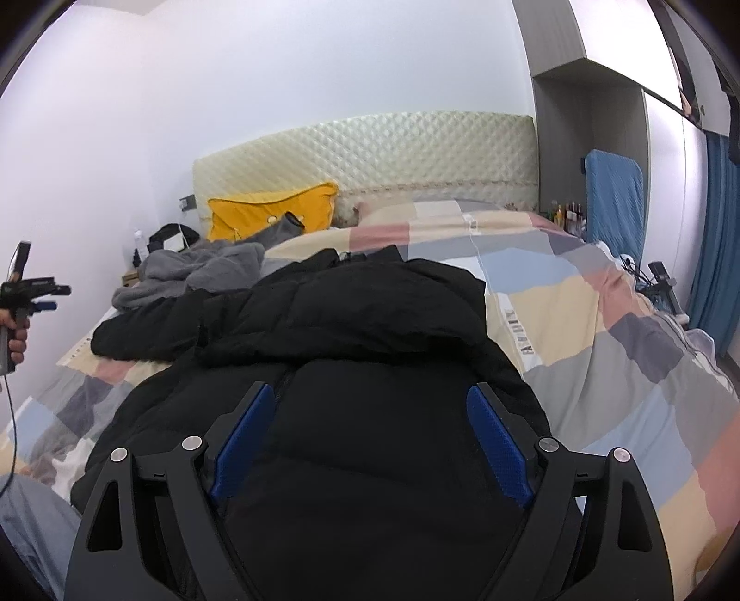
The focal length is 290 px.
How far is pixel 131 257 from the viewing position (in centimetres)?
121.5

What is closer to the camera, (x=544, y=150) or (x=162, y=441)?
(x=162, y=441)

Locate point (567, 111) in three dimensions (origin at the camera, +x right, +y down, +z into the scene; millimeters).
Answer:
(975, -966, 868)

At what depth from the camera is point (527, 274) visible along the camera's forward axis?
0.570 m

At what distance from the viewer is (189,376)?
351mm

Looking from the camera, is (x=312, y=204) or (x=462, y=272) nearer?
(x=462, y=272)

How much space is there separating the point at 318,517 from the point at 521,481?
155 millimetres

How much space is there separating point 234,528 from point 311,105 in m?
1.465

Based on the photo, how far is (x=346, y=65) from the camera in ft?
3.173

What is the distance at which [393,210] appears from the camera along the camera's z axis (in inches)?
39.97

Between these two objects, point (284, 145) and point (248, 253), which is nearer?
point (248, 253)

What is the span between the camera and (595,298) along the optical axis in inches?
17.14

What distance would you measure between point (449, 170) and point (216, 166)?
112.7 centimetres

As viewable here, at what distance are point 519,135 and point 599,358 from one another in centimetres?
114.6

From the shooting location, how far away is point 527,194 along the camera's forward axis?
1.109m

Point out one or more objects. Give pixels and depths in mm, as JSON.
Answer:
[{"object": "cream quilted headboard", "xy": [370, 148], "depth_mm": 1094}, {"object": "black puffer jacket", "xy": [352, 352], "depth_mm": 329}, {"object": "yellow pillow", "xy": [268, 215], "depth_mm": 1116}]

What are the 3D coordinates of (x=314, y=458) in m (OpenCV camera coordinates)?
(-0.043, 0.119, 0.201)

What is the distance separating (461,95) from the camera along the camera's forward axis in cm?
98.9
